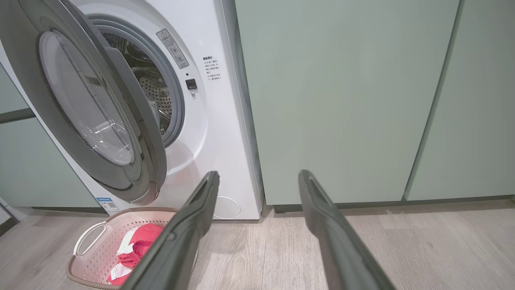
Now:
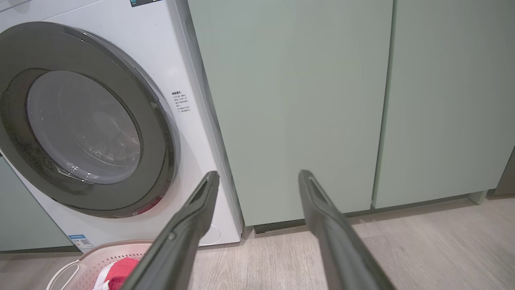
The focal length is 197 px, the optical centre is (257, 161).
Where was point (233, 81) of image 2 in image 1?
[270, 47]
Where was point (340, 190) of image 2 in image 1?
[372, 177]
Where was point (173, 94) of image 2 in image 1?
[204, 59]
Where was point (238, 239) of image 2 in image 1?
[257, 217]
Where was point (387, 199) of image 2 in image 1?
[421, 192]
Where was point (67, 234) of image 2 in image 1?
[95, 196]
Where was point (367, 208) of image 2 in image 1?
[398, 199]
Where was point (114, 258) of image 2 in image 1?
[138, 223]
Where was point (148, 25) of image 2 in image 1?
out of view
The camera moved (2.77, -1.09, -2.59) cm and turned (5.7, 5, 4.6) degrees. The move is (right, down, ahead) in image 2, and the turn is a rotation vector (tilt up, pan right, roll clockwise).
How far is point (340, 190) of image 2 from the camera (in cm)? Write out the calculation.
Same point in image 1: (372, 177)
Lens distortion: small
With the camera's turn undone = (372, 177) rotated by (-5.7, -5, -4.6) degrees = (353, 187)
Parallax in x = 353 − 340 = 13 px
Pixels from centre = 353 − 257 = 96 px
Depth = (focal length × move right − pixels from centre × move ahead) / parallax = (197 × 2.77 − 96 × (-2.59)) / 13 = (545.69 − (-248.64)) / 13 = 794.33 / 13 = 61.1 cm
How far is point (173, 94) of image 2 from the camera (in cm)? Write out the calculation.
Same point in image 1: (204, 59)
Lens distortion: small
With the camera's turn undone = (204, 59) rotated by (-5.7, -5, -4.6) degrees = (181, 85)
Parallax in y = 85 − 94 = -9 px, too small to triangulate
Depth ≈ 45.5 cm
